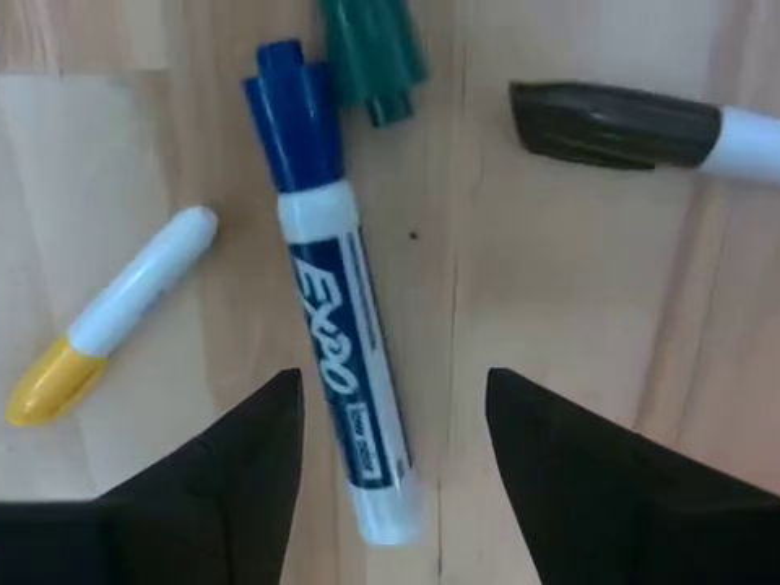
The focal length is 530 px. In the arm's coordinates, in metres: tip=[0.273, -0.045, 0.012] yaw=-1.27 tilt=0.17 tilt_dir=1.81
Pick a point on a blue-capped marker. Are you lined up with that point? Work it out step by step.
Blue-capped marker: pixel (335, 325)
Where the gripper would land: (403, 335)
Gap right in the picture ≈ -0.014 m
Gap up in the picture ≈ 0.010 m
Picture right, in the arm's axes = (cos(yaw), sin(yaw)) = (cos(-1.27), sin(-1.27)) = (0.296, -0.955)
Picture up, in the arm's axes = (-sin(yaw), cos(yaw)) = (0.955, 0.296)
Move = gap right × picture right + gap up × picture up = -0.014 × (0.296, -0.955) + 0.010 × (0.955, 0.296) = (0.005, 0.016) m
New position = tip + move = (0.273, -0.045) + (0.005, 0.016) = (0.278, -0.029) m
Length of the move = √(0.005² + 0.016²) = 0.017 m
Lined up (within 0.02 m)? 0.017 < 0.02, so yes
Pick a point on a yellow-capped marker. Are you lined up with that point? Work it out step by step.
Yellow-capped marker: pixel (116, 317)
Where the gripper would land: (403, 335)
Gap right in the picture ≈ -0.072 m
Gap up in the picture ≈ 0.005 m
Picture right, in the arm's axes = (cos(yaw), sin(yaw)) = (cos(-1.27), sin(-1.27)) = (0.296, -0.955)
Picture up, in the arm's axes = (-sin(yaw), cos(yaw)) = (0.955, 0.296)
Move = gap right × picture right + gap up × picture up = -0.072 × (0.296, -0.955) + 0.005 × (0.955, 0.296) = (-0.017, 0.070) m
New position = tip + move = (0.273, -0.045) + (-0.017, 0.070) = (0.256, 0.025) m
Length of the move = √((-0.017)² + 0.070²) = 0.072 m
Lined up (within 0.02 m)? 0.072 ≥ 0.02, so no
